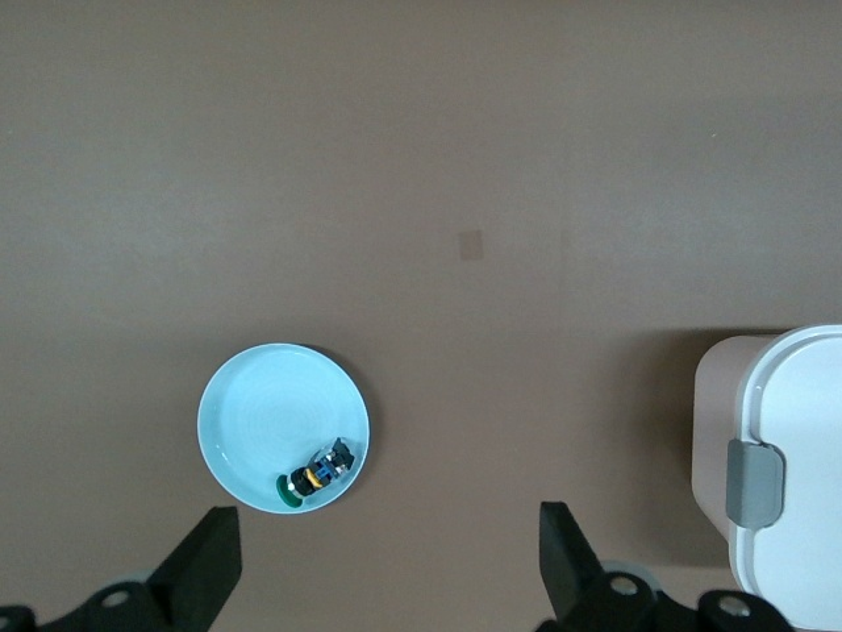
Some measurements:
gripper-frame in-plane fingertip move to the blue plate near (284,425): 142 millimetres left, 84 millimetres down
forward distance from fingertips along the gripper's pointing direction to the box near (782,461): 208 millimetres
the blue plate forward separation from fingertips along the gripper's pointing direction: 381 millimetres
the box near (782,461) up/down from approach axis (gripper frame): 60 millimetres down
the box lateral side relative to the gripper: right
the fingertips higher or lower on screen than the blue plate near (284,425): lower
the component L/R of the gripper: left
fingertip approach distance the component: 343 millimetres
